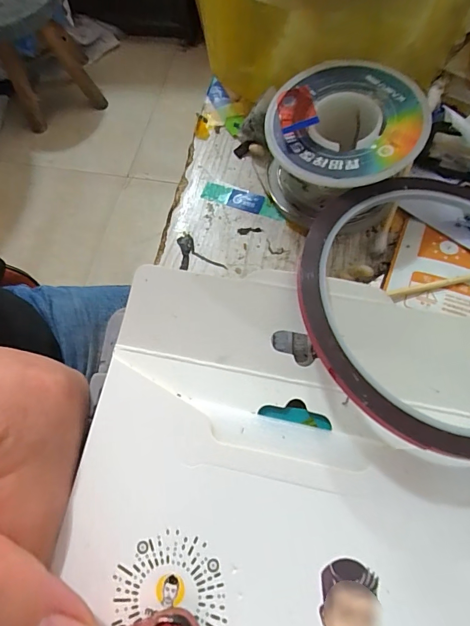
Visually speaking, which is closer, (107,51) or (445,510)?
(445,510)

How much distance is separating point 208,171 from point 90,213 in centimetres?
109.0

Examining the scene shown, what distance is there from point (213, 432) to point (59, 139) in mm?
1487

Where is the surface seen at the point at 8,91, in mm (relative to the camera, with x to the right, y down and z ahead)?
(-756, -739, 1261)

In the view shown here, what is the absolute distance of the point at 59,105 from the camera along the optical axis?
129.9 cm

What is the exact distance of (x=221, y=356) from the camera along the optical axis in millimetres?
121

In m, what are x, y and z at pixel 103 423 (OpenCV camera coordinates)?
(-0.041, 0.034, 0.117)

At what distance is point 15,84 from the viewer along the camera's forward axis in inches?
47.94

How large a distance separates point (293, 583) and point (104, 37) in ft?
5.78

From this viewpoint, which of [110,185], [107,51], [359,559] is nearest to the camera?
[359,559]

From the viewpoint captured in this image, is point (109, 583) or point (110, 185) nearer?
point (109, 583)

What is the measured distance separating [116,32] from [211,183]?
1648 millimetres

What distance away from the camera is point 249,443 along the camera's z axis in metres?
0.11

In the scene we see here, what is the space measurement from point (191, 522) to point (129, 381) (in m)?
0.04

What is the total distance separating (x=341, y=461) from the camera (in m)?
0.11

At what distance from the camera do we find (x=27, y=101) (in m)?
1.21

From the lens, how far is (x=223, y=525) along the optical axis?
0.10 meters

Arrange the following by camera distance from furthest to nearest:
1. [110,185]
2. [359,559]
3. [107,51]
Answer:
[107,51] → [110,185] → [359,559]

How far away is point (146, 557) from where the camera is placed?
0.10 meters

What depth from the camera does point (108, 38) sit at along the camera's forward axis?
1403 millimetres

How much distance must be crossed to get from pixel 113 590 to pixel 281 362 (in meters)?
0.08

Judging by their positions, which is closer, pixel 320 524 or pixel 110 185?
pixel 320 524

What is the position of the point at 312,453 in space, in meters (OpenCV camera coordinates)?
(0.023, 0.041, 0.110)
